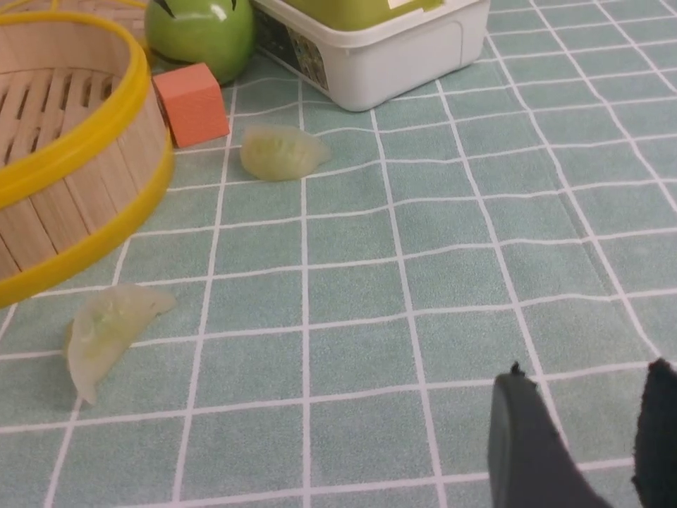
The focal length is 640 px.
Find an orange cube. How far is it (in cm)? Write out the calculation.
Pixel: (187, 85)
Endpoints: (182, 68), (203, 142)
Apparent size = √((203 - 182)² + (142 - 68)²) = 77 px
True size ≈ 4.7 cm
Distance = focal length · true size / apparent size = 640 · 4.7 / 77 = 39.1 cm
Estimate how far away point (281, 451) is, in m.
0.246
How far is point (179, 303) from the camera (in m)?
0.311
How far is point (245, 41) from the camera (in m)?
0.441
